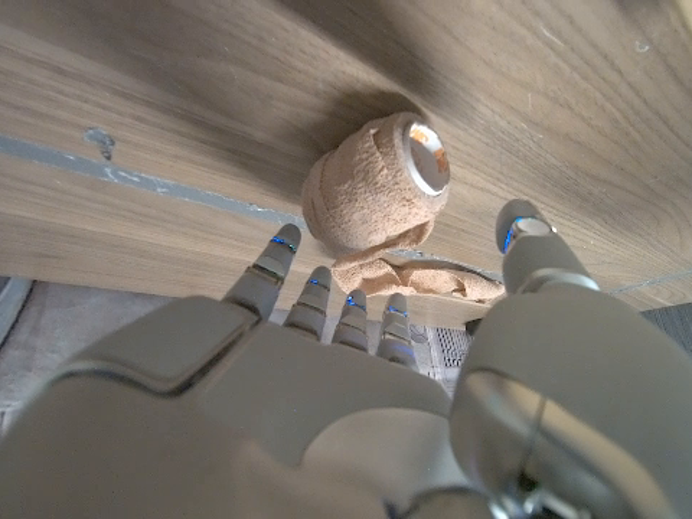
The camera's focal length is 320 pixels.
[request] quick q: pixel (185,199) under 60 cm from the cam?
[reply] Yes.
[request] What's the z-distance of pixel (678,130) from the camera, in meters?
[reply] Around 0.174 m.
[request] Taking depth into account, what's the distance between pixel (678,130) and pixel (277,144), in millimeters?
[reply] Around 234 mm.
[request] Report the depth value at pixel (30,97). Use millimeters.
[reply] Around 168 mm.
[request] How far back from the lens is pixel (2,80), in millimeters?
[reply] Around 160 mm.
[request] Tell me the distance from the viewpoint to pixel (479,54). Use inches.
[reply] Around 5.5 in.
